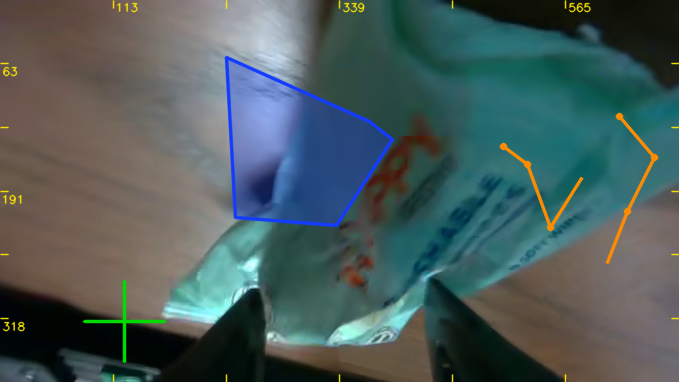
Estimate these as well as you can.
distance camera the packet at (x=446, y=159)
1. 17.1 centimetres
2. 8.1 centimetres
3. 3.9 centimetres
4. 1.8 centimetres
2.
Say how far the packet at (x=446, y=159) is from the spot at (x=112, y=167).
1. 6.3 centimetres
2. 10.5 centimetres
2.
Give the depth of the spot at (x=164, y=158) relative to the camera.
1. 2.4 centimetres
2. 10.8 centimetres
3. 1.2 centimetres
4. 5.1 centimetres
2.
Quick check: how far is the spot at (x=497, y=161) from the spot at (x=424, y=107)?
2.1 centimetres
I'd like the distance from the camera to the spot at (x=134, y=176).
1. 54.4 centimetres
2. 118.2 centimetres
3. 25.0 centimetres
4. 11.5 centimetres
4.
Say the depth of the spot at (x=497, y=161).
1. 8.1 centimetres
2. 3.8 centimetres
1.
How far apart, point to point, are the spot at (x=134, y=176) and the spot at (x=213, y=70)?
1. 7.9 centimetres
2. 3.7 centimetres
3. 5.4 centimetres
3.
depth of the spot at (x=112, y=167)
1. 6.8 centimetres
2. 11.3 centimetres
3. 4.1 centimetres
2.
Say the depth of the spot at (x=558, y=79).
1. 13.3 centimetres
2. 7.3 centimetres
2.
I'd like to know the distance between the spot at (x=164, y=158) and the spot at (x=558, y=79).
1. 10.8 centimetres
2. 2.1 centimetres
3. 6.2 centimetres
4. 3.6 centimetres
1.
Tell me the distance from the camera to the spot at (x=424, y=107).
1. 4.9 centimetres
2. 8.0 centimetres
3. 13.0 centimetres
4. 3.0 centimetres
2.
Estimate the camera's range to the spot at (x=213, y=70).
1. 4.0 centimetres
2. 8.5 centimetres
2.
